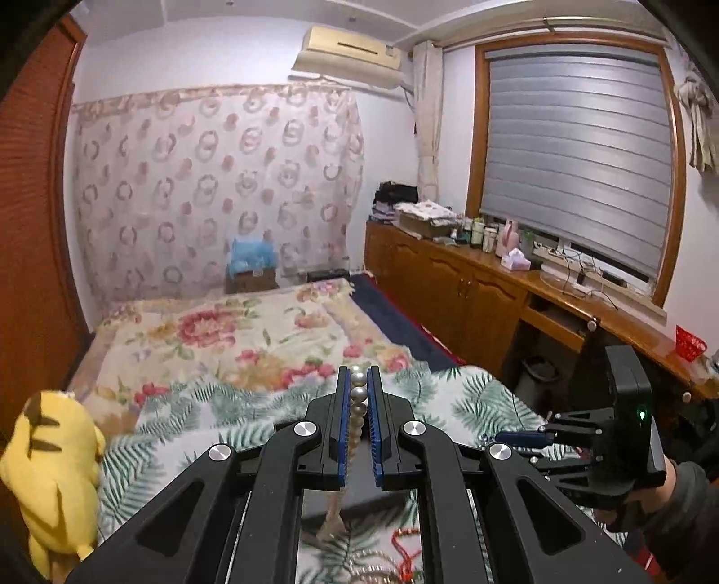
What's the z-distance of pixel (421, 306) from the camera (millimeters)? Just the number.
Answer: 1895
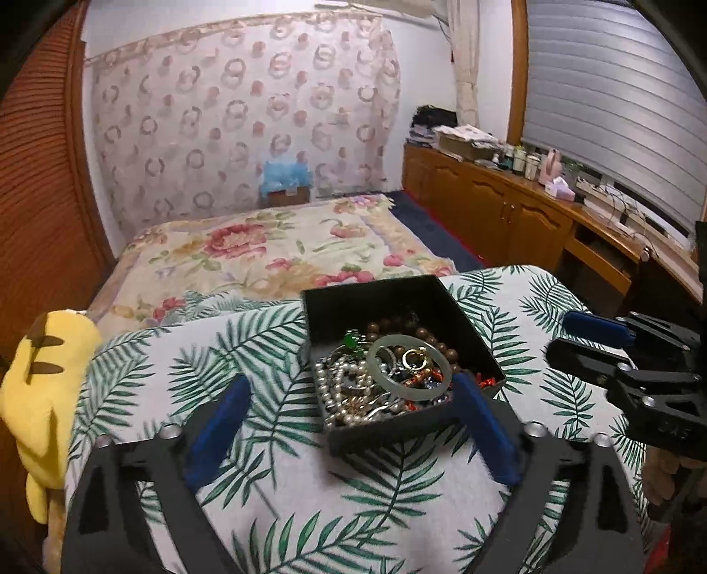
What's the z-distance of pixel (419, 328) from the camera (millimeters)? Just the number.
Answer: 260
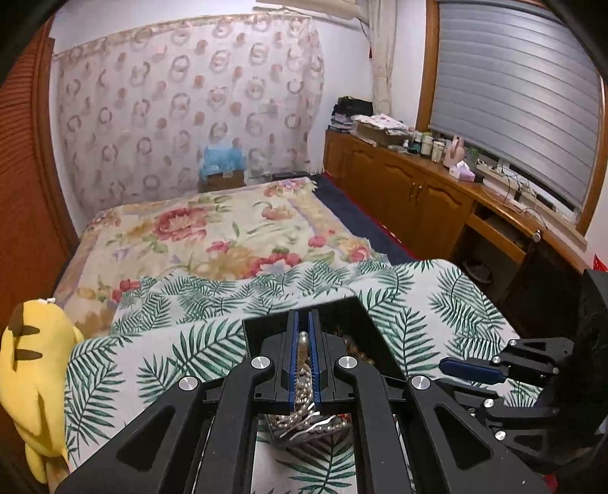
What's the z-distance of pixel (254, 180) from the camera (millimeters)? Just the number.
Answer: 1993
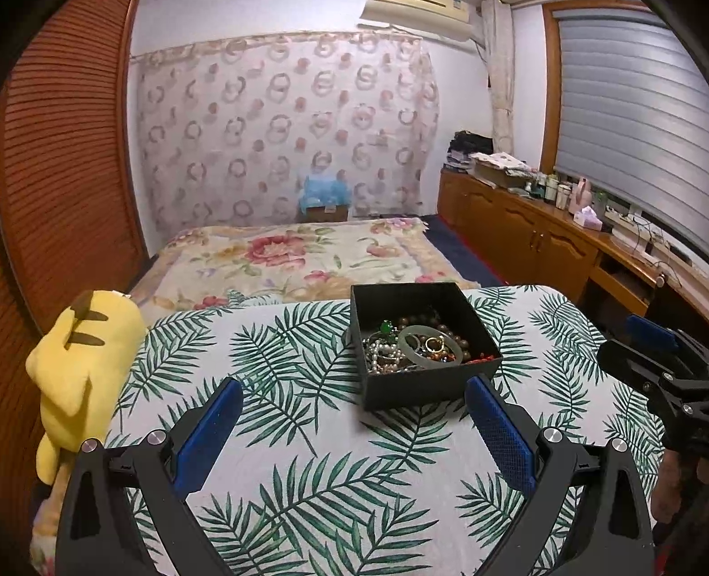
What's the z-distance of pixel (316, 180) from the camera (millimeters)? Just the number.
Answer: 1992
